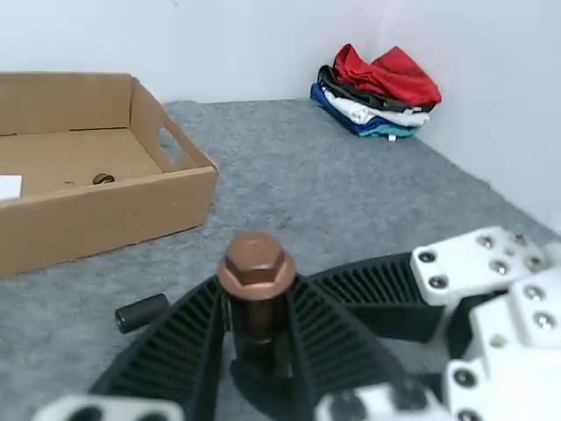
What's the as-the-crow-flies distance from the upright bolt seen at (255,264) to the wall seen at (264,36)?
56.7 cm
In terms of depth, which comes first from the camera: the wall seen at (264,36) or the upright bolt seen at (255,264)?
the upright bolt
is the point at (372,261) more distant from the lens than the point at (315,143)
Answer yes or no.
no
